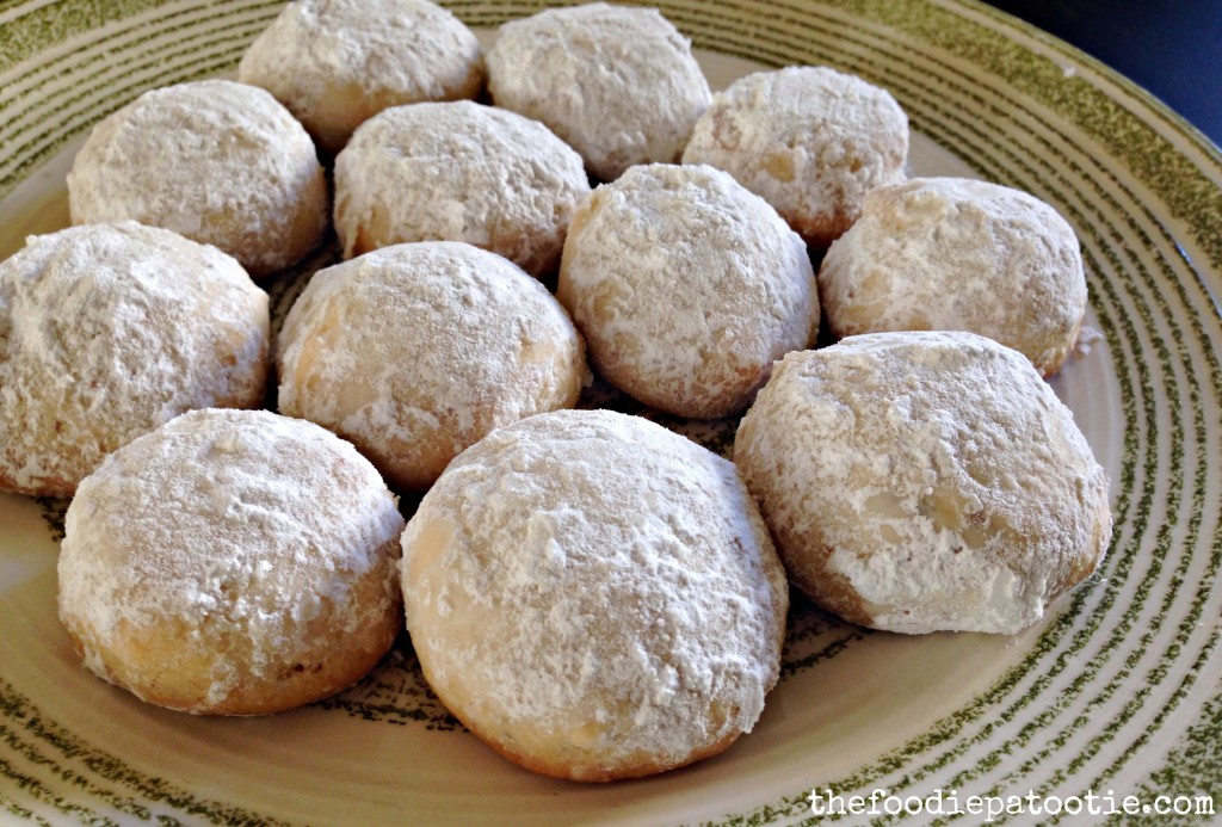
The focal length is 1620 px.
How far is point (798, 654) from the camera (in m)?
0.184
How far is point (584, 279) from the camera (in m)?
0.202
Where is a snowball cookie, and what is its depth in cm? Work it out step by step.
Pixel: (596, 598)
Edge pixels: (426, 495), (760, 696)
Apparent size = √((760 − 426)² + (696 − 495)²) = 390 px
True size ≈ 4.0 cm
Depth = focal length × true size / apparent size = 1620 × 4.0 / 390 = 16.6 cm
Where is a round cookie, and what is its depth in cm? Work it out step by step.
Pixel: (925, 482)
Edge pixels: (746, 417), (1105, 549)
Apparent size = √((1105 − 746)² + (549 − 417)²) = 382 px
True size ≈ 4.2 cm
Depth = focal length × true size / apparent size = 1620 × 4.2 / 382 = 17.8 cm
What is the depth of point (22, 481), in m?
0.189
